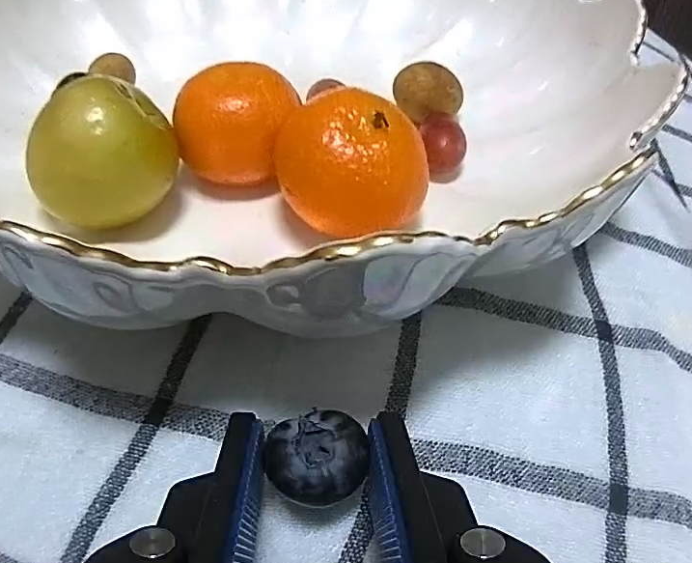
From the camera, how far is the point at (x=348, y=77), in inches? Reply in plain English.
Seen from the camera, the point at (x=348, y=77) lies at a depth of 10.3 inches.
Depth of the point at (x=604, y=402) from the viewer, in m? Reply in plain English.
In camera coordinates, the point at (x=604, y=402) has a depth of 0.152 meters.
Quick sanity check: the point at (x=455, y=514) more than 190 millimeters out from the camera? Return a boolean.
False
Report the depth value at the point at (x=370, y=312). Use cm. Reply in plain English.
Relative to the camera, the point at (x=370, y=312) sits at a depth of 11.5 centimeters.
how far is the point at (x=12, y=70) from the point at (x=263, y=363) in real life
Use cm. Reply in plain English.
The 3D distance between the point at (x=263, y=363) and the point at (x=12, y=70) comes to 17.6 centimeters.
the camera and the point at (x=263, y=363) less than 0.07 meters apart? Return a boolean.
False
